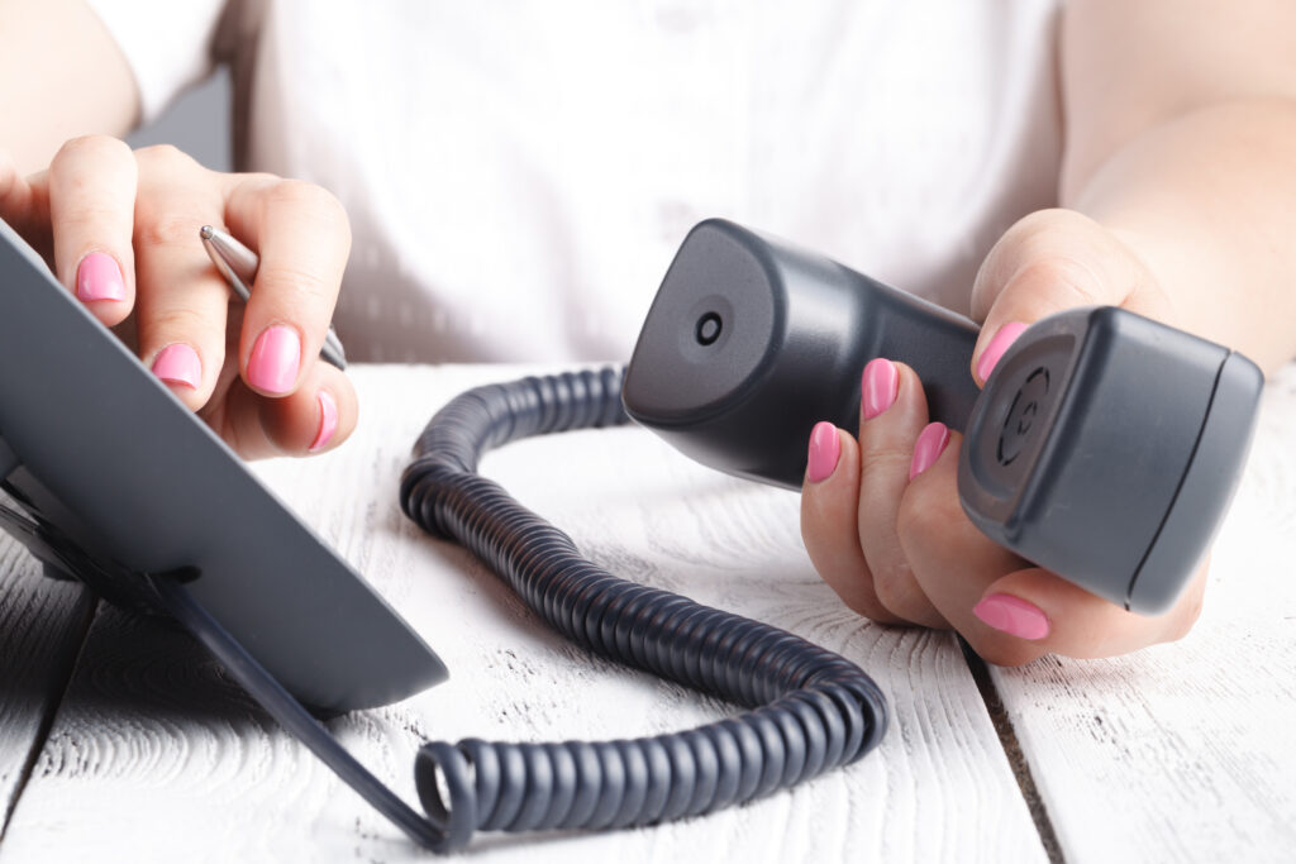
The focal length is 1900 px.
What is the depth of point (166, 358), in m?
0.597
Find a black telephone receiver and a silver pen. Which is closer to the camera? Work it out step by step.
Black telephone receiver: at (1037, 432), depth ~ 51.3 cm
Silver pen: at (246, 276), depth ~ 64.2 cm
Depths: 51.3 < 64.2
Closer: black telephone receiver
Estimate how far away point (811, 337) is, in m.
0.640
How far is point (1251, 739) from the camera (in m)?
0.558
